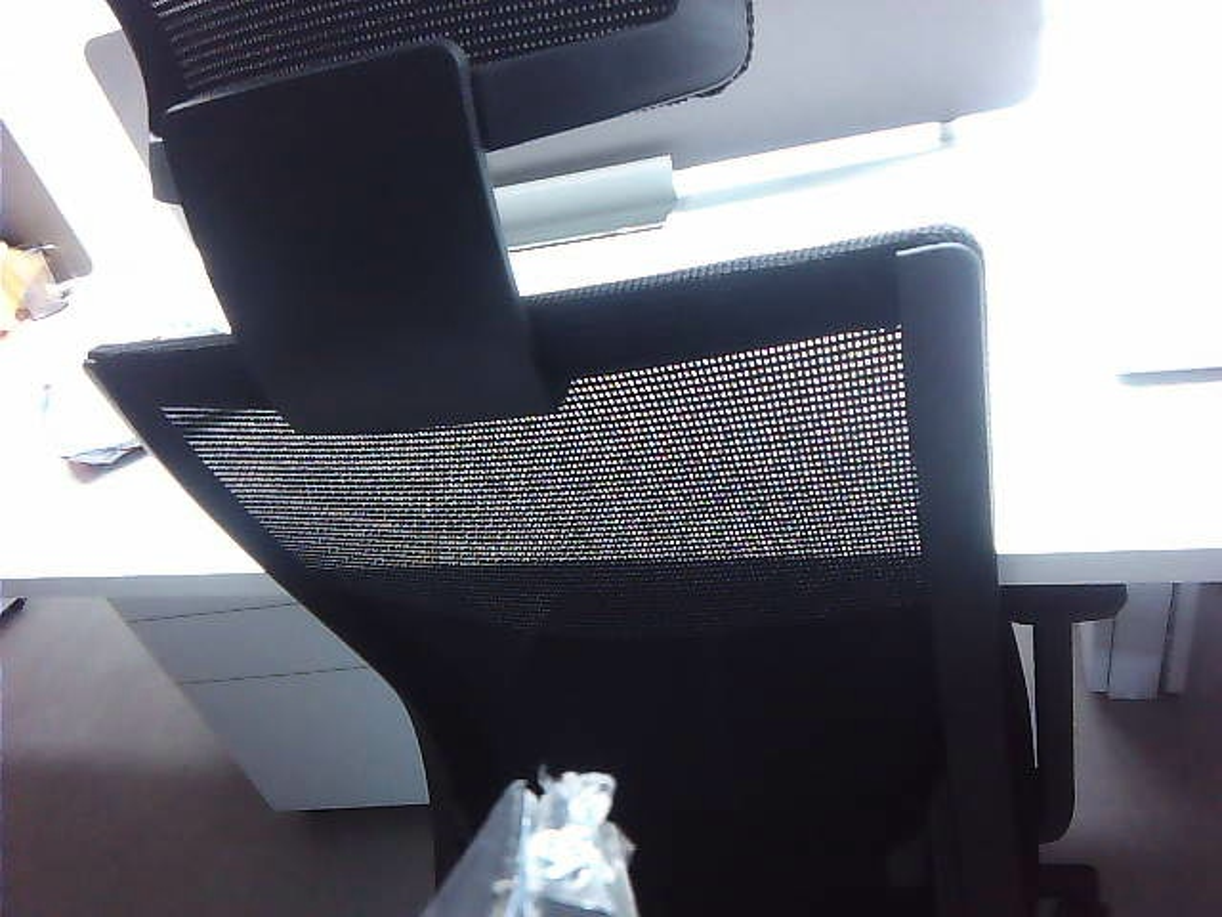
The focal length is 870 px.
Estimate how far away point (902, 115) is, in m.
1.044
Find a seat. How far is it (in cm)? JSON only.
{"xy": [697, 574], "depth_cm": 48.8}
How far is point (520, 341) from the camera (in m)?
0.337
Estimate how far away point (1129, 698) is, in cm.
134.3
